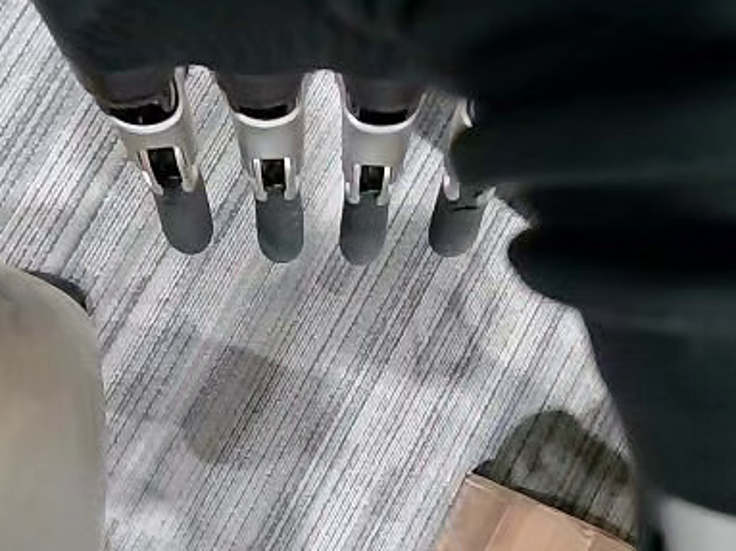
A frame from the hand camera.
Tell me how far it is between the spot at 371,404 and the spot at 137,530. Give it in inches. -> 9.7 in
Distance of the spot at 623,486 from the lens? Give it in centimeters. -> 66.1 cm
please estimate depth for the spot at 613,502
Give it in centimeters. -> 65.4 cm
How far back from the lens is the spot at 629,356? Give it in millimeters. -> 66 mm
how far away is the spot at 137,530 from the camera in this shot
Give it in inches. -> 18.6 in
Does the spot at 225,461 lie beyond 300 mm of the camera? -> Yes
